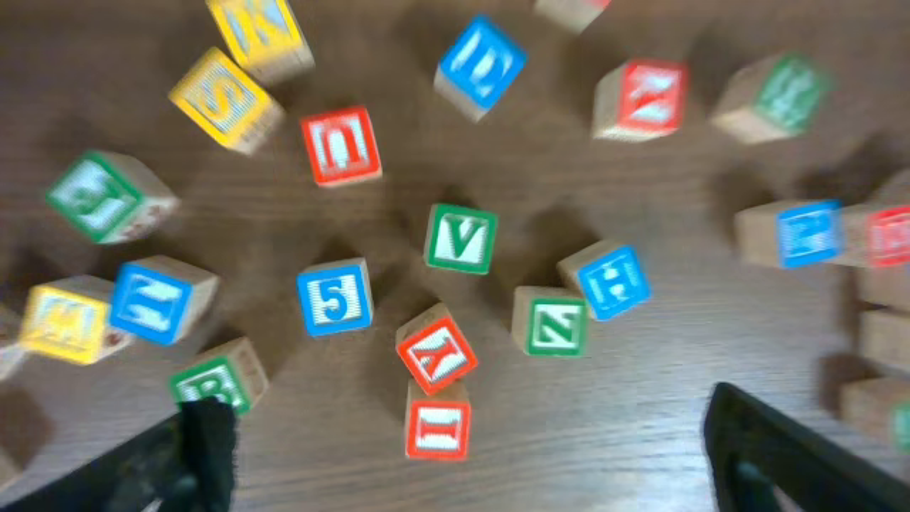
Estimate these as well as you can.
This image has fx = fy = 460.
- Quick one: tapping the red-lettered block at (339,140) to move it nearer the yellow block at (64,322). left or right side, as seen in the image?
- right
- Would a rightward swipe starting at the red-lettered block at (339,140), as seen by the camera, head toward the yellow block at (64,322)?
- no
